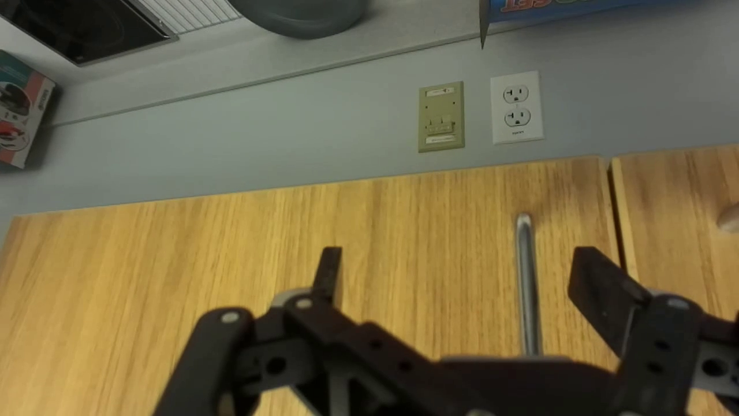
Verify: the spot at (269, 139) has smaller depth from the camera than the spot at (35, 287).
=> no
Tell me the distance from the viewpoint to the spot at (20, 101). In mm, please.
=> 991
I'd like the distance from the camera to the vertical metal handle at (527, 283). In mm, please.
=> 180
Which is the more distant of the spot at (47, 220) and the spot at (566, 253)?
=> spot at (47, 220)
